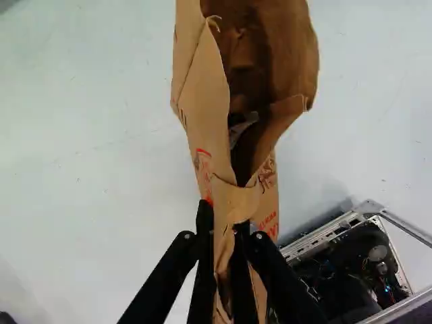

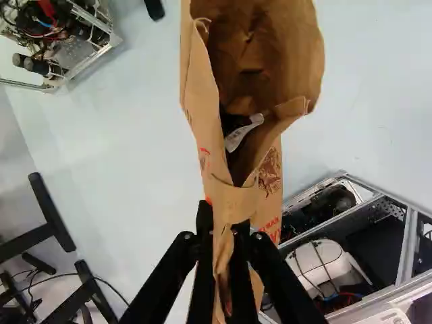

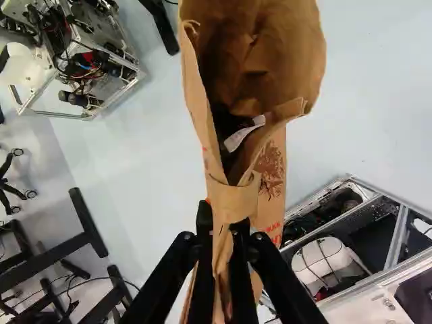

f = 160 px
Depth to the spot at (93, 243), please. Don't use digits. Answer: one hundred twenty-four centimetres
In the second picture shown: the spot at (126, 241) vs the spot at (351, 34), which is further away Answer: the spot at (126, 241)
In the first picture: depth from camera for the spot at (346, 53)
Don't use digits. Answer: forty-three centimetres
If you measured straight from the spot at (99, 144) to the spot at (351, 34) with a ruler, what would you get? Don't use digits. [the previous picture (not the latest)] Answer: one hundred thirty-two centimetres
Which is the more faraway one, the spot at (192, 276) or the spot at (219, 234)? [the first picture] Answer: the spot at (192, 276)
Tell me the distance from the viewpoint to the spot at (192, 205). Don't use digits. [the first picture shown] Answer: fifty-six centimetres
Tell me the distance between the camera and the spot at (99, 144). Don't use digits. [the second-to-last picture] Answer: ninety-two centimetres
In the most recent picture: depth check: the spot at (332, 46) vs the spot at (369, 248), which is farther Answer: the spot at (332, 46)
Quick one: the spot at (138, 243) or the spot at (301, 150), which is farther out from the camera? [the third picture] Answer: the spot at (138, 243)
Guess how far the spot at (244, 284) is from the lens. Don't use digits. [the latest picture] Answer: nine centimetres
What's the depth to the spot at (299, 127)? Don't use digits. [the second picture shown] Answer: seventy-three centimetres
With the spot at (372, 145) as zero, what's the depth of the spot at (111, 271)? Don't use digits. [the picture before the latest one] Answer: forty-two centimetres
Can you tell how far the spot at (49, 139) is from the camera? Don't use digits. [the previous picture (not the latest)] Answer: ninety-eight centimetres
